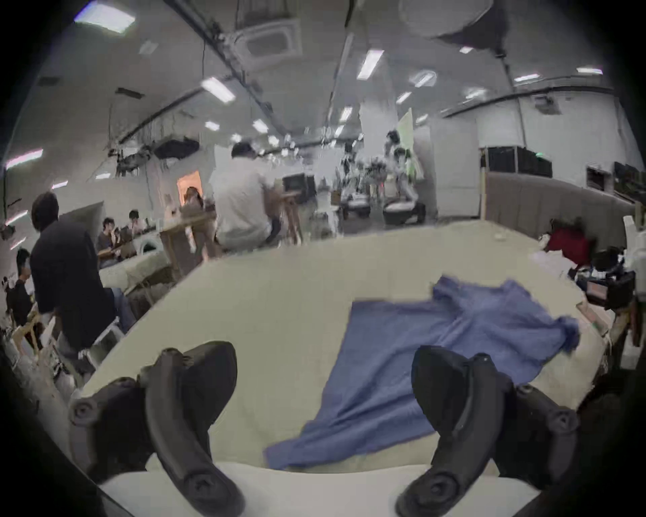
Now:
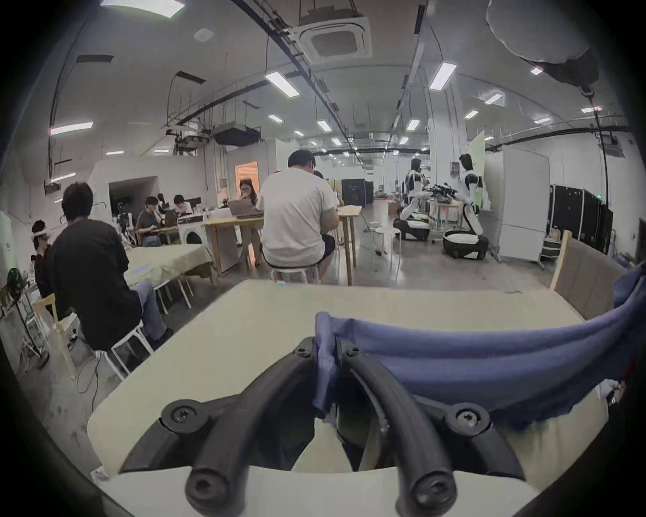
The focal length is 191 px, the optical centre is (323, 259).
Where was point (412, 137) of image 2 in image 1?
[347, 127]
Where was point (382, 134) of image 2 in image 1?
[318, 128]
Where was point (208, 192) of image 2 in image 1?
[154, 210]
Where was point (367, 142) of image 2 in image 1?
[304, 137]
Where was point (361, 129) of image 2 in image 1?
[296, 125]
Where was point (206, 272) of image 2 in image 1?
[168, 278]
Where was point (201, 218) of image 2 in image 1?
[154, 227]
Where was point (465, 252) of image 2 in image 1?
[405, 218]
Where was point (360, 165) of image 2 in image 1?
[300, 161]
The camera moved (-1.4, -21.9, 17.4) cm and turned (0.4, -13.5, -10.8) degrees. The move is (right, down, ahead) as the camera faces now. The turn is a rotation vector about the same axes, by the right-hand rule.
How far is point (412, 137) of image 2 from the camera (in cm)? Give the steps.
Same point in image 1: (347, 127)
Lens distortion: too large to triangulate
Depth ≈ 598.7 cm
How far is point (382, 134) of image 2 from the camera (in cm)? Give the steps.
Same point in image 1: (318, 128)
Lens distortion: too large to triangulate
Depth ≈ 671.8 cm
